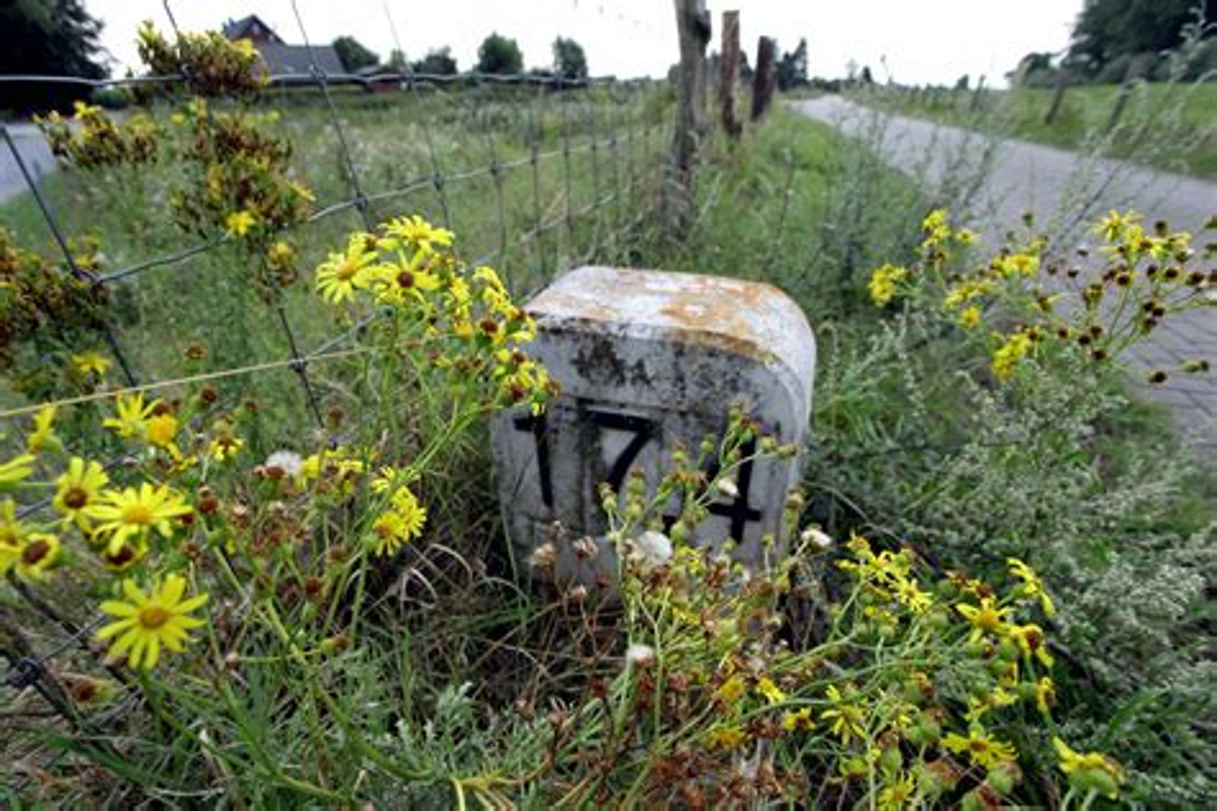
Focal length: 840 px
(1) I'd like the distance from the camera to the weathered stone marker. In mm, please.
Solution: 807 millimetres
(2) Checking: how far is the spot at pixel x=532, y=445 from my camera right now (mm)?
Solution: 863 millimetres
(3) what depth is the spot at pixel x=168, y=617 at
In mm, please.
Solution: 411 millimetres
